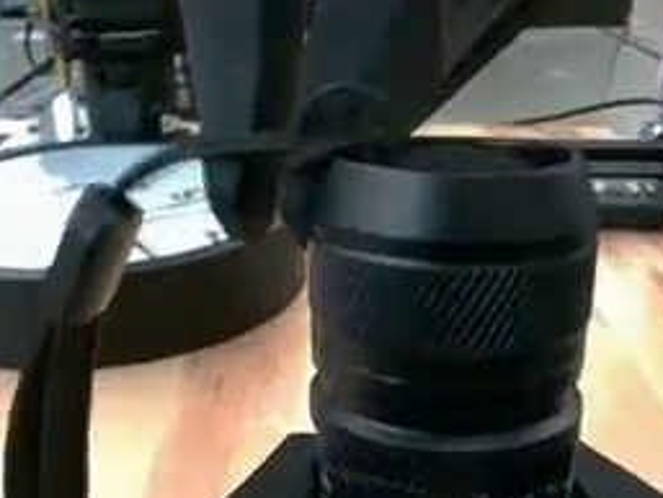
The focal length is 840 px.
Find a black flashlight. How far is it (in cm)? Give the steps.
Location: (445, 411)
Edges: (316, 460), (573, 460)
Size in the image = 573 - 316 = 257 px
Real size ≈ 2.5 cm
Depth = focal length · real size / size in the image = 840 · 2.5 / 257 = 8.2 cm
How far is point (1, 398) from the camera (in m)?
0.320
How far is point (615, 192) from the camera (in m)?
0.505
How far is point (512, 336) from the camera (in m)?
0.073
